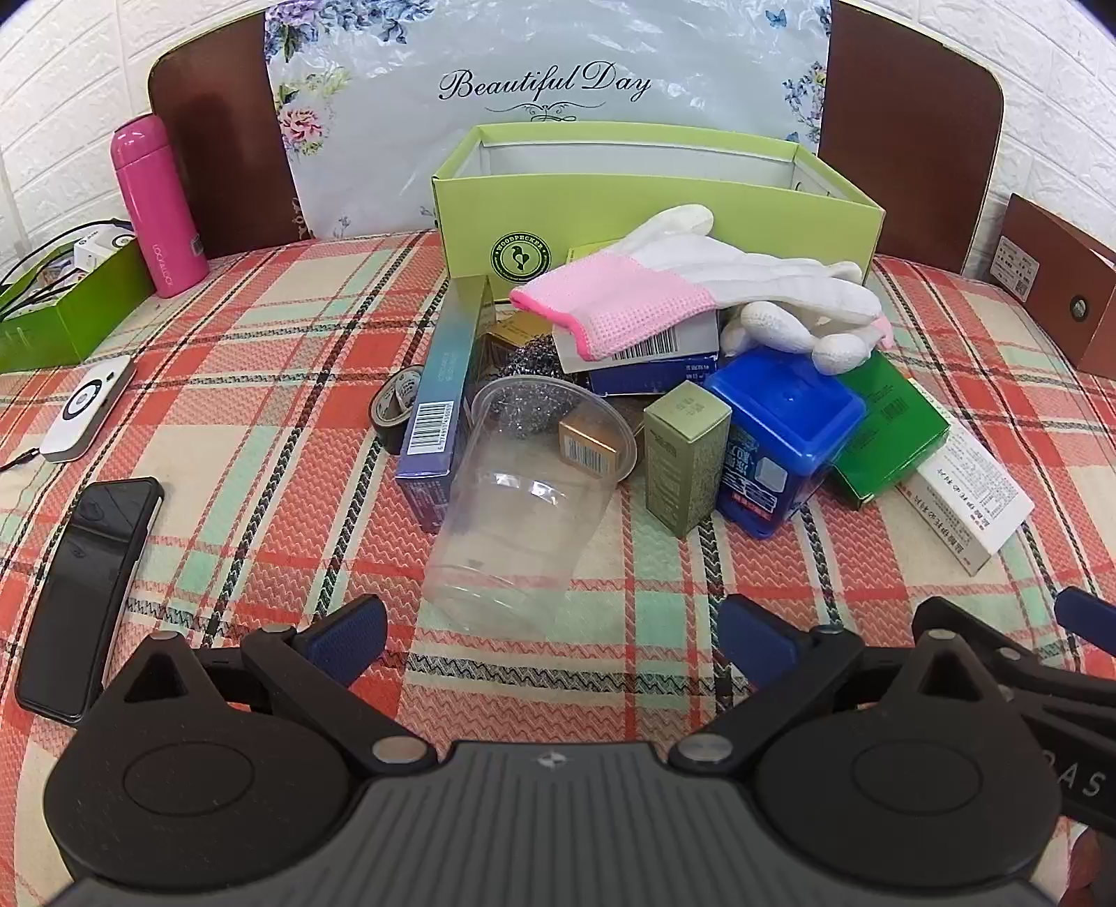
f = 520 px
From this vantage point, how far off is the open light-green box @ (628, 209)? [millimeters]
263 mm
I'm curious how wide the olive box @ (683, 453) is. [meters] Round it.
0.03 m
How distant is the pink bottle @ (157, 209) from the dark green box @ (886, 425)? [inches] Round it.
23 in
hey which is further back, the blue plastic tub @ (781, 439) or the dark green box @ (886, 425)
the dark green box
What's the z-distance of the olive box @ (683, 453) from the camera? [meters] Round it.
0.17 m
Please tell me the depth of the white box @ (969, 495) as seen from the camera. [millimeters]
191 mm
